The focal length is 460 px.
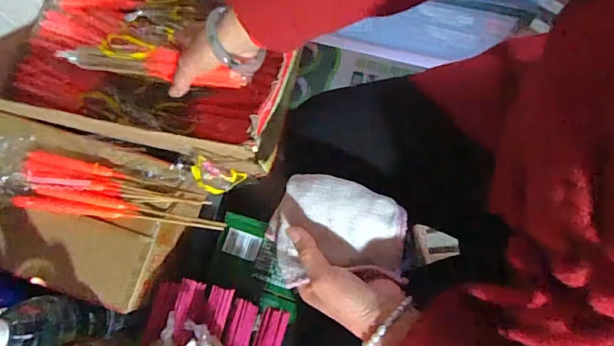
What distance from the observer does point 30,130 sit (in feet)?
1.799

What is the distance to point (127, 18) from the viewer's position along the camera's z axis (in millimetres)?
685

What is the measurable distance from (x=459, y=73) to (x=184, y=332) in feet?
1.341

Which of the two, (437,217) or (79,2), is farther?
(79,2)

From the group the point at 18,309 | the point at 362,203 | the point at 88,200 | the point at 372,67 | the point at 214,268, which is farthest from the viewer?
the point at 372,67

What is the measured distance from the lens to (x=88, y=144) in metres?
0.549

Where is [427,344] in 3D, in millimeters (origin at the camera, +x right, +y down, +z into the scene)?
(93, 133, 352)

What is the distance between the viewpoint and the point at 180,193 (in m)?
0.532

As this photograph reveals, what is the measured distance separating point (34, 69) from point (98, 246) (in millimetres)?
309

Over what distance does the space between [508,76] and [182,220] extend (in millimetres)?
374

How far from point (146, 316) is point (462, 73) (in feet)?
1.461

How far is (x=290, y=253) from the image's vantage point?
0.429 metres

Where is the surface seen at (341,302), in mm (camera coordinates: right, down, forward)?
(29, 110, 386)

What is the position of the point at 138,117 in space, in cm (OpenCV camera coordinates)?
(-24.2, -7.9, 65.4)

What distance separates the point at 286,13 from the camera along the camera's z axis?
0.388 metres

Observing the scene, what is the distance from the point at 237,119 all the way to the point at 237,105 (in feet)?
0.069

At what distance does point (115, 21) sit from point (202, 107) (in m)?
0.197

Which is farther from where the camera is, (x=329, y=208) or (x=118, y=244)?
(x=118, y=244)

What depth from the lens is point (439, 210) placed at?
0.496 meters

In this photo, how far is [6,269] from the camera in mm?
529

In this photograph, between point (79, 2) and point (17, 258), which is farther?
point (79, 2)

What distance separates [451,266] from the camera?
18.91 inches

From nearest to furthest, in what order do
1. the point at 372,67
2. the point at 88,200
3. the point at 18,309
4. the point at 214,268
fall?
1. the point at 18,309
2. the point at 88,200
3. the point at 214,268
4. the point at 372,67
